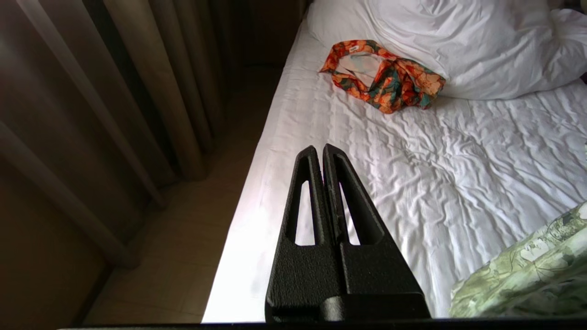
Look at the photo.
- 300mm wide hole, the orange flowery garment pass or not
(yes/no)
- Yes.
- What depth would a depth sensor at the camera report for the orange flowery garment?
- 1033mm.
